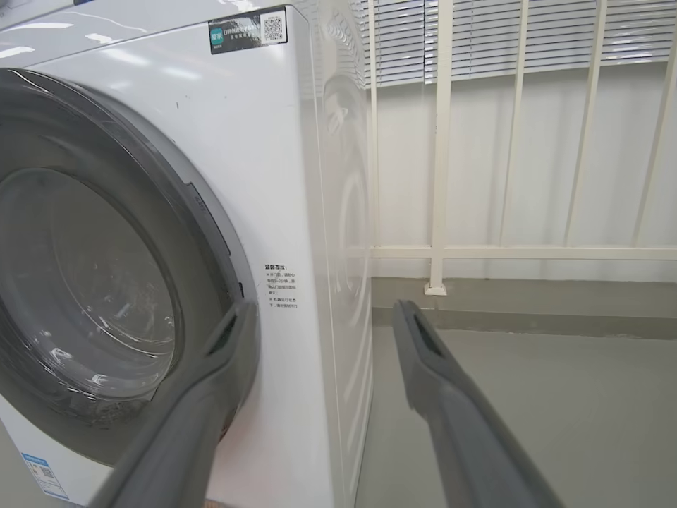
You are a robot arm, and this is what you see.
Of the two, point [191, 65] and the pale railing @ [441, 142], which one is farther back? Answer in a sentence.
Checking point [191, 65] against the pale railing @ [441, 142], the farther from the camera turns out to be the pale railing @ [441, 142].

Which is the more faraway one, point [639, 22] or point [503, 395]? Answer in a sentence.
Comparing point [503, 395] and point [639, 22], the more distant object is point [639, 22].

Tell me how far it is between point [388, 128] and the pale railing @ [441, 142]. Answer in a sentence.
The Euclidean distance from point [388, 128] to the pale railing @ [441, 142] measures 22.3cm.

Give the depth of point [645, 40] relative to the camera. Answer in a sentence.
Looking through the camera, point [645, 40] is about 105.4cm away.

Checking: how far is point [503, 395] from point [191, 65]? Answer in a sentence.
Between point [503, 395] and point [191, 65], the distance is 96.4cm.

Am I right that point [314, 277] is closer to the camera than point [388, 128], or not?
Yes.

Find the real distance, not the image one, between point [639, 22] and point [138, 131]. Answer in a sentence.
Point [639, 22] and point [138, 131] are 139.0cm apart.

